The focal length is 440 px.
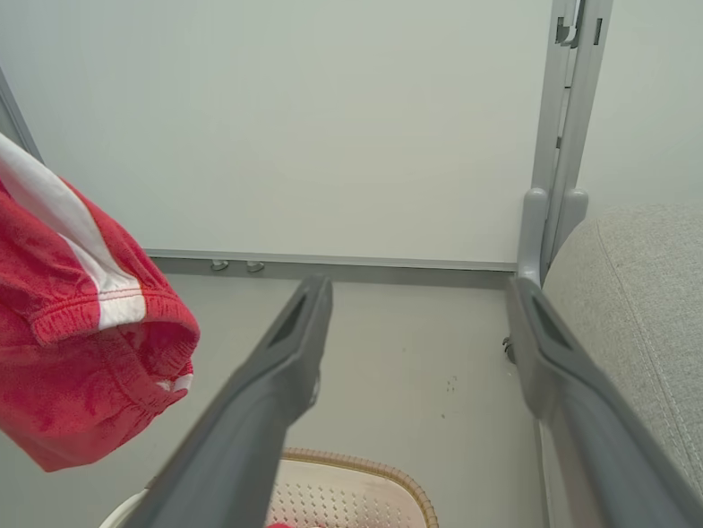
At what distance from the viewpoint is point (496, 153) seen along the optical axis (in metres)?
0.713

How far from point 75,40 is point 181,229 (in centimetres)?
37.4

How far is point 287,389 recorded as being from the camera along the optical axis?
0.086 meters

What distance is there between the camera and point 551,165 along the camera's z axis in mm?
703

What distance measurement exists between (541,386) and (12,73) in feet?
3.490

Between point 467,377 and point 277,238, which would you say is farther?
point 277,238

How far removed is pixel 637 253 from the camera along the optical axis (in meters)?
0.383

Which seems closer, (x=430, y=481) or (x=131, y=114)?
(x=430, y=481)

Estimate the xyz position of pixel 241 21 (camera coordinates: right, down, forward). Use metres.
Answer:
(-0.171, -0.379, 0.692)

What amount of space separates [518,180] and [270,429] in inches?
29.12

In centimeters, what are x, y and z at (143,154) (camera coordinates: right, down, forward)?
(-39.2, -20.9, 87.3)

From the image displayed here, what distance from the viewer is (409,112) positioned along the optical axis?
0.710 metres

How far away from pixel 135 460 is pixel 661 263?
0.720 metres

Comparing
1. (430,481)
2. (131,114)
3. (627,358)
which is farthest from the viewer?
(131,114)

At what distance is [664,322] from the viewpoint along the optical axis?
1.019ft

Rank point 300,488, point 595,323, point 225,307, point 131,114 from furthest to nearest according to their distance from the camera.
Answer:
point 225,307 → point 131,114 → point 300,488 → point 595,323

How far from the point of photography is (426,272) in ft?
3.150

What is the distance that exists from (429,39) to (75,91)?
2.101ft

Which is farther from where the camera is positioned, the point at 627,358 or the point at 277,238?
the point at 277,238

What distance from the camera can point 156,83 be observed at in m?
0.786

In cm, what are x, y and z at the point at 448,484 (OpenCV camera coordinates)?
(12.7, 28.9, 57.2)

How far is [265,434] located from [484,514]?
22.23 inches

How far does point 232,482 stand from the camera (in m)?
0.066
